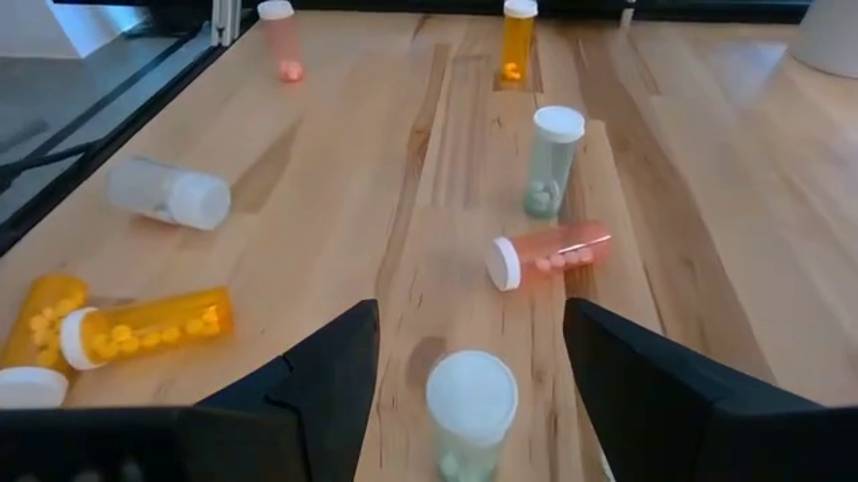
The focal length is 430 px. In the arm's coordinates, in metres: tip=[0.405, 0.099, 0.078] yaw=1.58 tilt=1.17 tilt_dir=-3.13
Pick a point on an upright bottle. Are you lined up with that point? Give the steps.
Upright bottle: pixel (469, 411)
Where the gripper would land if lowered vertically: (475, 370)
Offset right in the image ≈ -0.002 m
Offset up in the image ≈ -0.012 m
Image right, in the arm's axes = (cos(yaw), sin(yaw)) = (cos(1.58), sin(1.58)) = (-0.009, 1.000)
Image up, in the arm's axes = (-sin(yaw), cos(yaw)) = (-1.000, -0.009)
Move = offset right * image right + offset up * image up = -0.002 * (-0.009, 1.000) + (-0.012) * (-1.000, -0.009) = (0.012, -0.002) m
New position = tip + move = (0.405, 0.099) + (0.012, -0.002) = (0.417, 0.097) m
Distance to move = sqrt(0.012^2 + (-0.002)^2) = 0.012 m
Lined up (within 0.02 m)? 0.012 < 0.02, so yes
